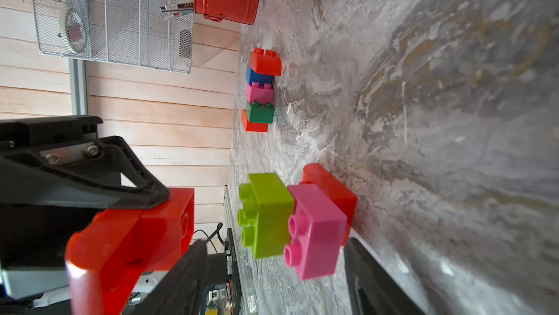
Prompt: L/R offset to the pink brick at (316, 221) from the tips? Give it in inches. Number only. Positive means right.
Response: +0.7

Prompt: What's the z-distance of the pink brick at (316, 221) from the camera? Give it in inches. Number only.
Response: 3.7

